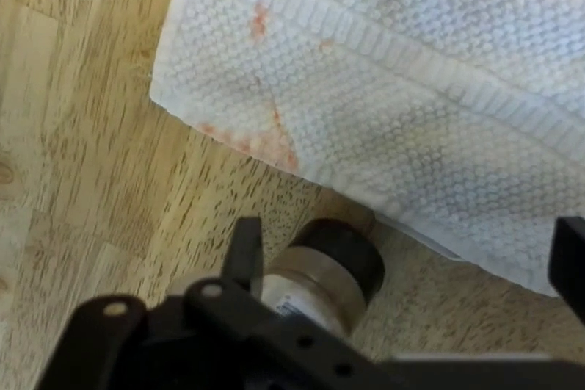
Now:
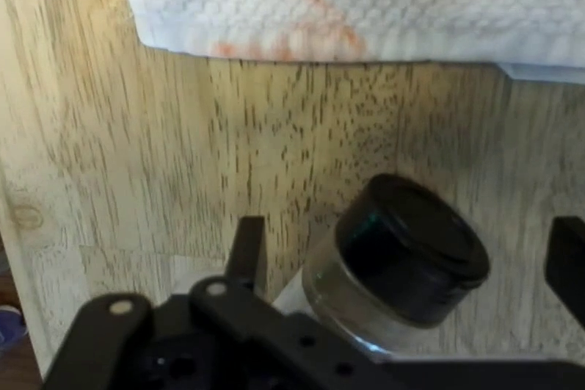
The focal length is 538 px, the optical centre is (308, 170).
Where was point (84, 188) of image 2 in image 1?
[57, 170]
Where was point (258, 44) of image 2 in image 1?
[229, 135]
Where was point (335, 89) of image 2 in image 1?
[268, 179]
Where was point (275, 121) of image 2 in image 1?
[220, 183]
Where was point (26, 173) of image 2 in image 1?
[15, 142]
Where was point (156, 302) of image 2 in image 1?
[77, 269]
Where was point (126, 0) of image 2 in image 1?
[151, 66]
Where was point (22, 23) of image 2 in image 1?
[64, 44]
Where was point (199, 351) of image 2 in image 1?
on the gripper
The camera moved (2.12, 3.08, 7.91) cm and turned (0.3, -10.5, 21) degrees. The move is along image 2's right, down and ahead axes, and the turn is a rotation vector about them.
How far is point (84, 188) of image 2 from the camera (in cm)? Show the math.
Match in image 1: (57, 170)
Lens distortion: small
With the camera's turn undone = (57, 170) rotated by (-0.3, 10.5, -21) degrees = (182, 240)
Disparity in x = 182 - 84 = 98 px
Pixels from centre = 182 - 308 = -126 px
Depth = (focal length * move right - pixels from centre * move ahead) / disparity = (538 * 2.12 - (-126) * 7.91) / 98 = (1140.56 - (-996.66)) / 98 = 2137.22 / 98 = 21.8 cm
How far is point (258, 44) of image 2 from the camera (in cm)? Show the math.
Match in image 1: (229, 135)
Lens distortion: small
With the camera's turn undone = (229, 135) rotated by (-0.3, 10.5, -21) degrees = (319, 151)
Disparity in y = 151 - 44 = 107 px
Pixels from centre = 151 - 170 = -19 px
Depth = (focal length * move down - pixels from centre * move ahead) / disparity = (538 * 3.08 - (-19) * 7.91) / 107 = (1657.04 - (-150.29)) / 107 = 1807.33 / 107 = 16.9 cm
